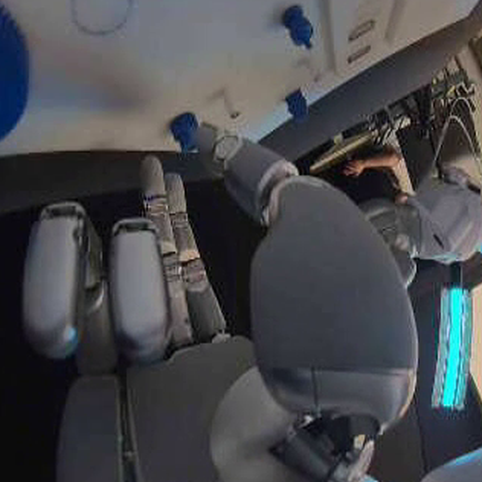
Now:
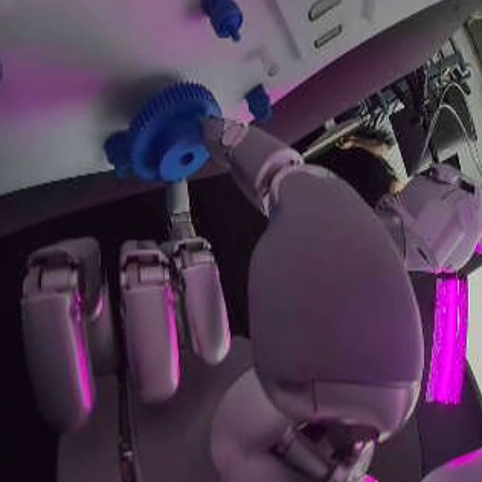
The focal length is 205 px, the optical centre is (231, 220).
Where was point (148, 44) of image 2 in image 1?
[238, 40]
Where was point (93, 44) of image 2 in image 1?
[202, 27]
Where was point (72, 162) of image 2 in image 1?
[138, 135]
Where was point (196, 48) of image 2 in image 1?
[266, 50]
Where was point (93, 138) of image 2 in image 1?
[167, 114]
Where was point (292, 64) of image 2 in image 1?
[329, 74]
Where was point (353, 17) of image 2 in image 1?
[379, 40]
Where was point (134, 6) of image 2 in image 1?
[241, 7]
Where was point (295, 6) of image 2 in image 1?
[341, 30]
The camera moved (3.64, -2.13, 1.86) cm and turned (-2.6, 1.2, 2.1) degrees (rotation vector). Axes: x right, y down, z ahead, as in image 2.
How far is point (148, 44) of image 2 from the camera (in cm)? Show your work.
In image 1: (238, 40)
Lens distortion: too large to triangulate
Depth ≈ 7.6 cm
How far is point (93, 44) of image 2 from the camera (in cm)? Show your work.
In image 1: (202, 27)
Lens distortion: too large to triangulate
Depth ≈ 5.9 cm
